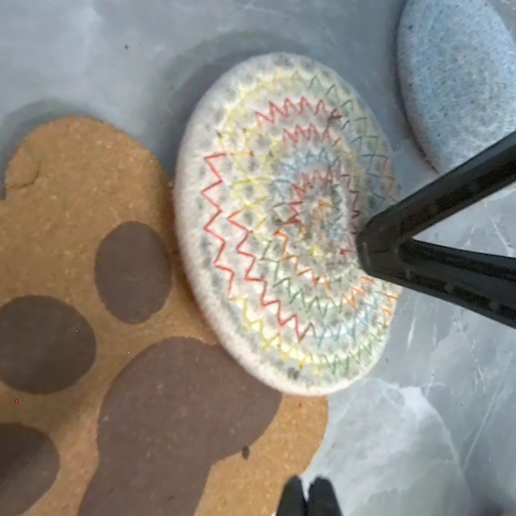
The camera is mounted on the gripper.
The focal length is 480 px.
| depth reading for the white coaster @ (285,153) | 15.5 cm |
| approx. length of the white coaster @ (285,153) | 10.2 cm |
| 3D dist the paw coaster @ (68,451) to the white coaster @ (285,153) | 9.7 cm |
